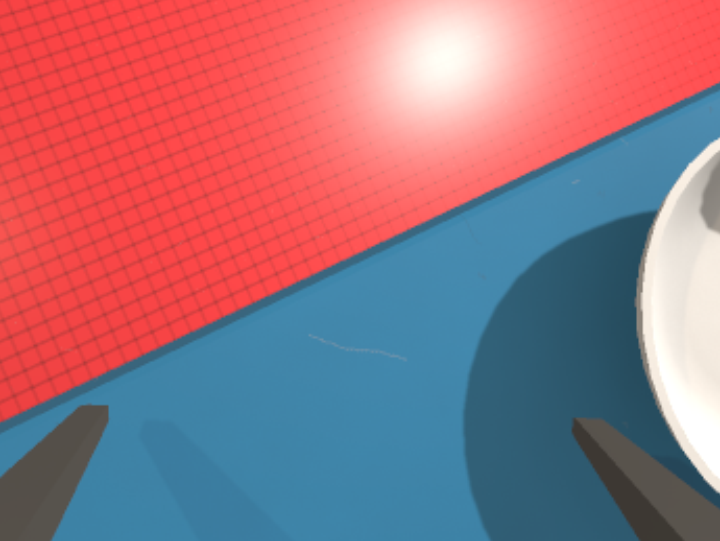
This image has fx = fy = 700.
### Along the viewing direction, how far away is the point at column 435, row 180? Use a full sentence.
The depth of the point at column 435, row 180 is 1.070 m.

### Depth to the point at column 412, row 529, please. Use a full sentence.
The depth of the point at column 412, row 529 is 0.200 m.

### Depth of the point at column 32, row 322 from the viewer? Use a full sentence.
The camera's distance to the point at column 32, row 322 comes out to 0.875 m.

### the point at column 389, row 220 or the point at column 36, row 322 nearer to camera
Use a full sentence.
Comparing the point at column 389, row 220 with the point at column 36, row 322, the nearer to the camera is the point at column 36, row 322.

### Tell me how far into the scene the point at column 589, row 212 sits, measured from the camera. Use a full sentence.
The range from the camera to the point at column 589, row 212 is 0.222 m.

### From the point at column 389, row 220, how far is the point at column 32, row 322? Use a full sentence.
The actual distance between the point at column 389, row 220 and the point at column 32, row 322 is close to 0.516 m.

